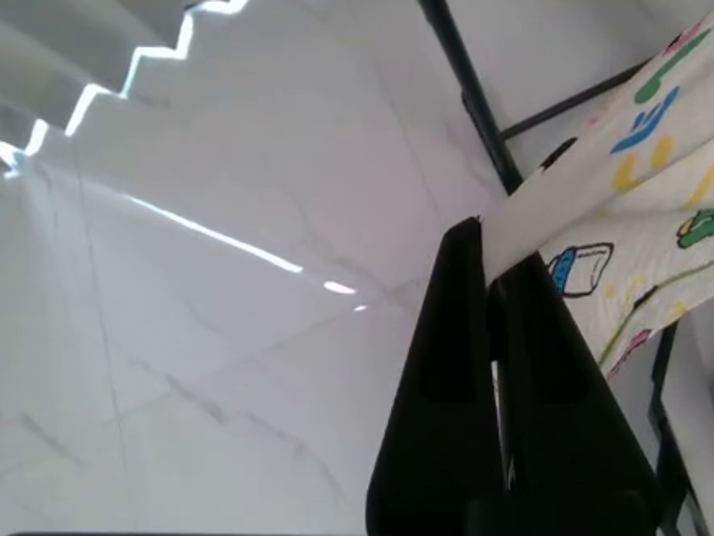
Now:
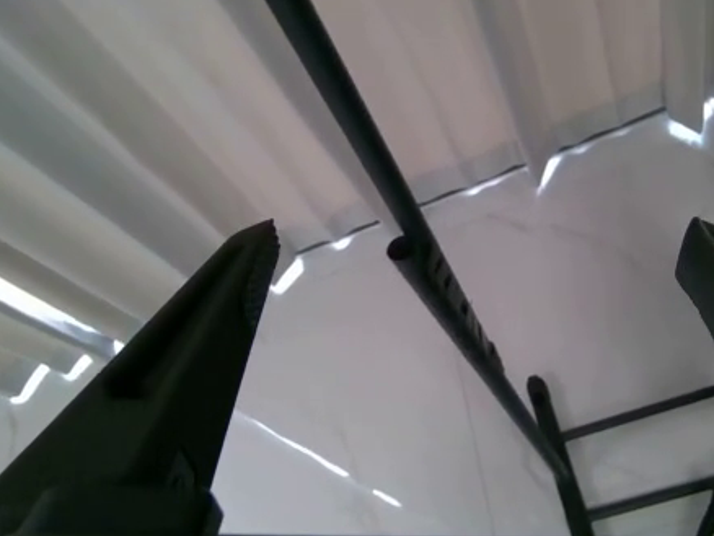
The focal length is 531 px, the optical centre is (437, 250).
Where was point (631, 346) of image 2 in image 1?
[561, 41]
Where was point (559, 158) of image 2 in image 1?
out of view
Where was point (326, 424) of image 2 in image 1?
[263, 176]
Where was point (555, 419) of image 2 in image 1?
[493, 121]
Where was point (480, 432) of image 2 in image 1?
[421, 150]
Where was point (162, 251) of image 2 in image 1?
[13, 11]
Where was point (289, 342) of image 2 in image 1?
[201, 107]
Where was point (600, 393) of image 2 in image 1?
[534, 90]
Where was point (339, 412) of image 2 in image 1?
[274, 162]
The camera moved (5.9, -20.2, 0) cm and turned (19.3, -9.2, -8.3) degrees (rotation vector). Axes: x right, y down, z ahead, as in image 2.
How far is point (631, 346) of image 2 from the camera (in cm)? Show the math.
Match in image 1: (561, 41)
Lens distortion: small
Without the rotation = (561, 41) rotated by (-19.3, 9.2, 8.3) degrees = (660, 249)
Parallax in y = 249 − 346 = -97 px
Pixels from centre = 249 − 250 = -1 px
Depth = (focal length × move down − pixels from centre × move ahead) / parallax = (531 × (-20.2) − (-1) × 0) / (-97) = (-10726.2 − 0) / (-97) = -10726.2 / (-97) = 110.6 cm
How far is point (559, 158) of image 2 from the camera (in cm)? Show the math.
Match in image 1: out of view, so can't triangulate
Estimated depth ≈ 143.8 cm
